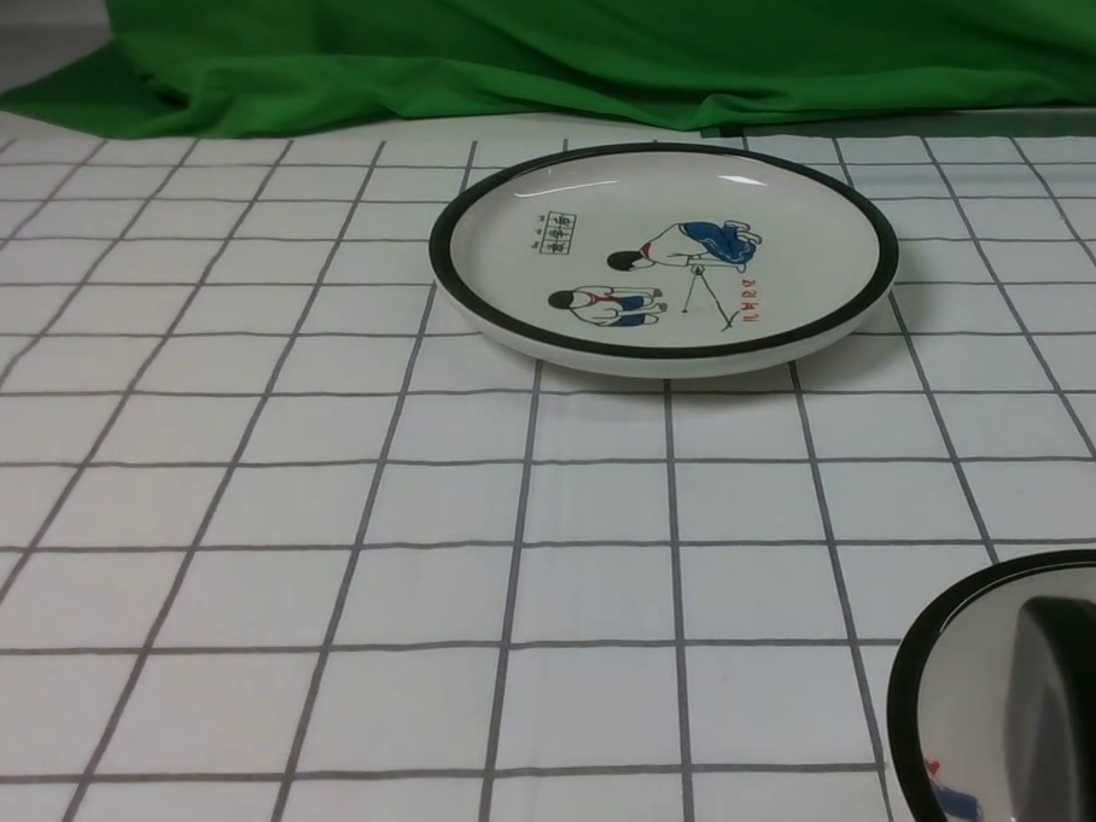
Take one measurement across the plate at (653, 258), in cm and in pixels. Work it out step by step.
Real size ≈ 18.1 cm
Edges: (431, 261), (897, 261)
Size in the image = 897 − 431 = 466 px
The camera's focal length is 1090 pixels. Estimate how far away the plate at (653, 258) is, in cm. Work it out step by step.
Distance = focal length × real size / size in the image = 1090 × 18.1 / 466 = 42.3 cm
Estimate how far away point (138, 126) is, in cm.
56.8
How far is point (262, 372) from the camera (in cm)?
39.7
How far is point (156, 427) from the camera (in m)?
0.37
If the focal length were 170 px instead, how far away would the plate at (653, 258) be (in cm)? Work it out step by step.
Distance = focal length × real size / size in the image = 170 × 18.1 / 466 = 6.6 cm
